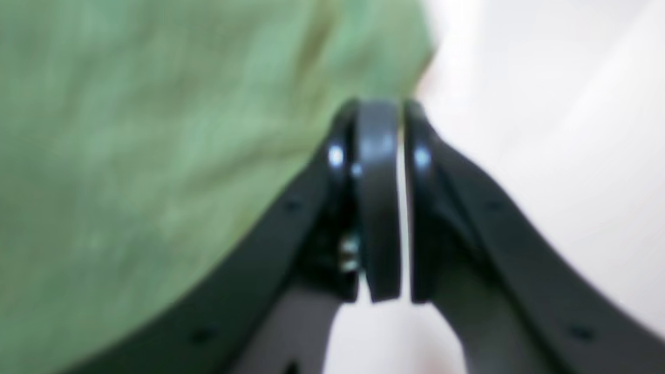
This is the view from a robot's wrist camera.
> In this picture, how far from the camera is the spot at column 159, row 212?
~18.5 centimetres
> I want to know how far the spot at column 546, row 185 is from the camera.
~25.1 centimetres
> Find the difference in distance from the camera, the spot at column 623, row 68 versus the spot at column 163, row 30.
~7.9 centimetres
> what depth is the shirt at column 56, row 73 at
~17.8 centimetres
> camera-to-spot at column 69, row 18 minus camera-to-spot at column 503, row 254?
~10.7 centimetres
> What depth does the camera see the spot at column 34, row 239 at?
~17.9 centimetres
